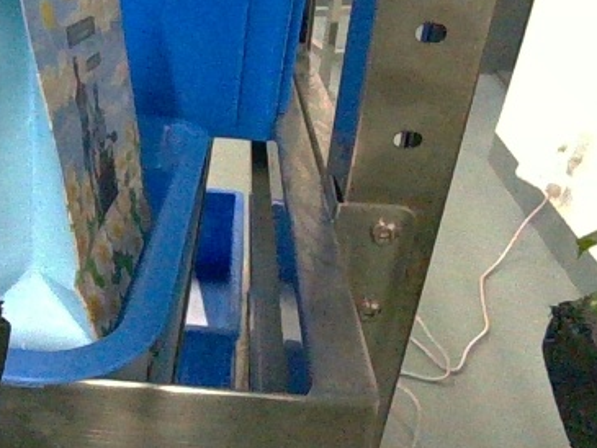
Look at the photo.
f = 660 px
Which of the gripper's sides, left or right, faces the steel upright post at (452, 33) from the wrist camera's view? Answer: right
Would a rightward sideways sweep of the gripper, in the camera's view, be the direction that could clip the steel upright post at (452, 33)? Answer: yes
